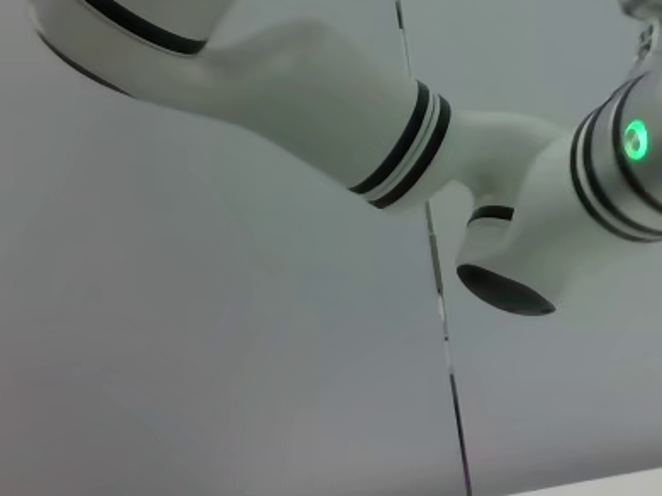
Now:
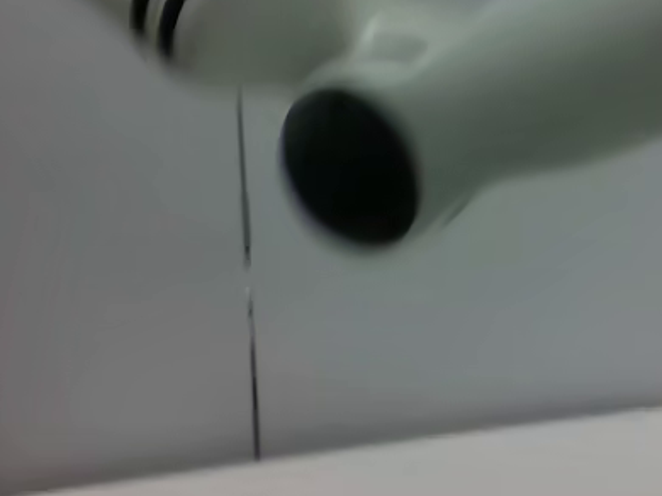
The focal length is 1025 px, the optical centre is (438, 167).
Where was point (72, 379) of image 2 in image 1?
[289, 428]
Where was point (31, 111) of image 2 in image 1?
[231, 177]
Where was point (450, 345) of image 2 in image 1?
[652, 375]
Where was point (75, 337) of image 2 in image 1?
[288, 387]
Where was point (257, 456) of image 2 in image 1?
[468, 494]
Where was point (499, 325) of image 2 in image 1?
out of view
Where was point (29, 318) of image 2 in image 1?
[246, 372]
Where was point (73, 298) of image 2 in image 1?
[284, 350]
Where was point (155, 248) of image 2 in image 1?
[354, 298]
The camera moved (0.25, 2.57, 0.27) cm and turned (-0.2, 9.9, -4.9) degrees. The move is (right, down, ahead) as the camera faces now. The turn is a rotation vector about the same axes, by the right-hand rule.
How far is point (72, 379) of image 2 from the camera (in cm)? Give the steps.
In image 1: (289, 428)
Lens distortion: small
With the camera's turn undone = (289, 428) rotated by (0.2, -9.9, 4.9) degrees = (79, 413)
Parallax in y = 413 - 379 = 34 px
Pixels from centre = 413 - 167 = 246 px
Depth = (focal length * move down - pixels from centre * move ahead) / parallax = (1025 * 2.57 - 246 * 0.27) / 34 = (2634.25 - 66.42) / 34 = 2567.83 / 34 = 75.5 cm
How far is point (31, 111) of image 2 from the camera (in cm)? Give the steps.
In image 1: (231, 177)
Lens distortion: small
With the camera's turn undone = (231, 177) rotated by (0.2, -9.9, 4.9) degrees = (38, 147)
Parallax in y = 147 - 111 = 36 px
Pixels from centre = 147 - 167 = -20 px
Depth = (focal length * move down - pixels from centre * move ahead) / parallax = (1025 * 2.57 - (-20) * 0.27) / 36 = (2634.25 - (-5.4)) / 36 = 2639.65 / 36 = 73.3 cm
